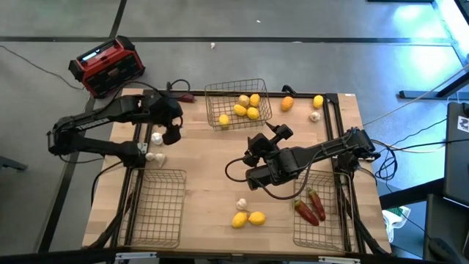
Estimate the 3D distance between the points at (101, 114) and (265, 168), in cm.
49.7
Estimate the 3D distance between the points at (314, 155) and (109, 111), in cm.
58.7
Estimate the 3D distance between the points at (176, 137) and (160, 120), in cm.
8.1
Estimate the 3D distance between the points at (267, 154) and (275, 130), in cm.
7.8
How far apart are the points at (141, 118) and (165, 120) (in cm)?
10.6
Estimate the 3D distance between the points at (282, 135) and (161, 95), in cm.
38.5
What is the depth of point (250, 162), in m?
0.757
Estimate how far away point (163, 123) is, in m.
0.810
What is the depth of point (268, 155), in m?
0.706
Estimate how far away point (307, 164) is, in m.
0.600
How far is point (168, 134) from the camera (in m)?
0.823
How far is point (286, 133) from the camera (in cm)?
71.8
